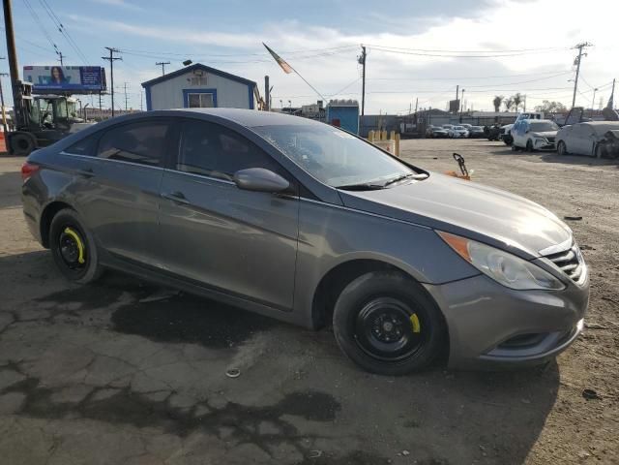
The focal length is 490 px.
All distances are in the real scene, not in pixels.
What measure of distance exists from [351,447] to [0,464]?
5.40ft

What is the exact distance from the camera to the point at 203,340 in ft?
11.5

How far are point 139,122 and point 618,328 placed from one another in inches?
163

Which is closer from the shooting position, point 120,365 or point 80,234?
point 120,365

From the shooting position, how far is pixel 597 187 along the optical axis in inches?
456

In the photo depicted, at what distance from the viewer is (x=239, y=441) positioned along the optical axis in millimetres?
2436

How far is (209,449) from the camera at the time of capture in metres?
2.38

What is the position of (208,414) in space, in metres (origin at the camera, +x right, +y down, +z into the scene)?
(-0.55, 0.99, 2.65)

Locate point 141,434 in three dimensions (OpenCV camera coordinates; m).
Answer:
(-0.85, 1.03, 2.48)

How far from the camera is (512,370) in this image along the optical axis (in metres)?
2.73

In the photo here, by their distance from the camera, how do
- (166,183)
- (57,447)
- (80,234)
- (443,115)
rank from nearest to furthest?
(57,447)
(166,183)
(80,234)
(443,115)

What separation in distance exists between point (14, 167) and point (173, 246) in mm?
15357

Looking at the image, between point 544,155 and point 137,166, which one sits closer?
point 137,166

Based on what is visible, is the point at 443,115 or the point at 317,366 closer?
the point at 317,366

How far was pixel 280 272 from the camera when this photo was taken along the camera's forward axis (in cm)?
319

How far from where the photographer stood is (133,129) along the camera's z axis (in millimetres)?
4109

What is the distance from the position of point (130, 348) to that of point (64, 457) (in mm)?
1107

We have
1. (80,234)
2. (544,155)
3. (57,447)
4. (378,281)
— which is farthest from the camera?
(544,155)

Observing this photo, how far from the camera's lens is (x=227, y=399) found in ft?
9.14

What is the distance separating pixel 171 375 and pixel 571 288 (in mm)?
2429

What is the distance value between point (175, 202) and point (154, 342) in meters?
1.02

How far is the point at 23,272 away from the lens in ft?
16.0

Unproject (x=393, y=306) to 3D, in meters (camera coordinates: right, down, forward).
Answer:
(0.50, 0.44, 2.88)
